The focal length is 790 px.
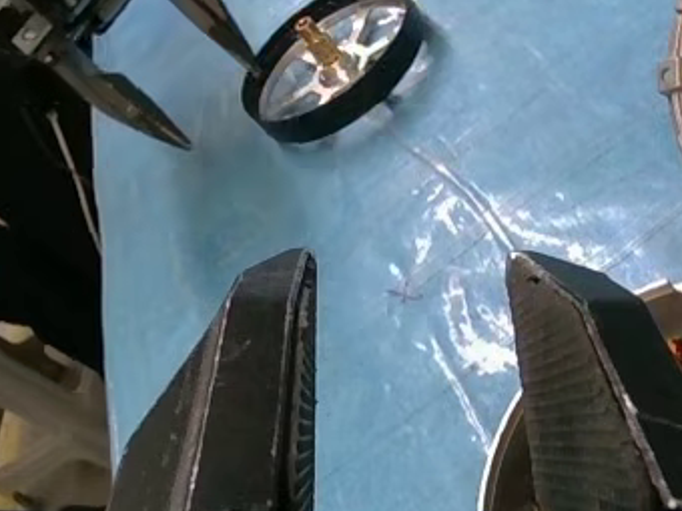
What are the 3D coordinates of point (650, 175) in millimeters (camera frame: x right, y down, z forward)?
(88, -23, 227)

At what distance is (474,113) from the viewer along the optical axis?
0.29m

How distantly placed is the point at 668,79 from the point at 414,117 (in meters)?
0.14

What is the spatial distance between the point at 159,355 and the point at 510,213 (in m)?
0.15

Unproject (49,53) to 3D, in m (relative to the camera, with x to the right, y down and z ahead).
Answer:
(-0.115, -0.080, 0.308)

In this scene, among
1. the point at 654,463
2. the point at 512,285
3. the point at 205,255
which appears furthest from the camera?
the point at 205,255

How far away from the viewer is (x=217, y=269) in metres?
0.33

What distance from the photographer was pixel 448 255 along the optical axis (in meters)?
0.26

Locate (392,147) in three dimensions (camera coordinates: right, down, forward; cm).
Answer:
(2.0, -4.1, 30.4)

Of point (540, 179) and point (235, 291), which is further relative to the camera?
point (540, 179)

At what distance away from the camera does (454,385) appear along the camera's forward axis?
231mm

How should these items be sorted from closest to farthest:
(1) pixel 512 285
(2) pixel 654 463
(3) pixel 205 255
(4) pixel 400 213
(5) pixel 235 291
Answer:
(2) pixel 654 463, (5) pixel 235 291, (1) pixel 512 285, (4) pixel 400 213, (3) pixel 205 255

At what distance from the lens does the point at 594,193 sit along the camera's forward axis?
23.7 cm

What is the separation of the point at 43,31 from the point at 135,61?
20.7 cm

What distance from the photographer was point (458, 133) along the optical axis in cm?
28.7

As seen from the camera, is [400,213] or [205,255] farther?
[205,255]

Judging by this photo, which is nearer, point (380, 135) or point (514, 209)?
point (514, 209)

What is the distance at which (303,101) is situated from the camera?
328mm

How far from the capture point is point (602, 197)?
0.23 m

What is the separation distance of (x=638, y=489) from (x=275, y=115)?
28.7 centimetres

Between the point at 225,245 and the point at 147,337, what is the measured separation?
50 mm

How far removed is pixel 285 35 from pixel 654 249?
20.5 centimetres

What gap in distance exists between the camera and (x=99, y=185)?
44.1cm
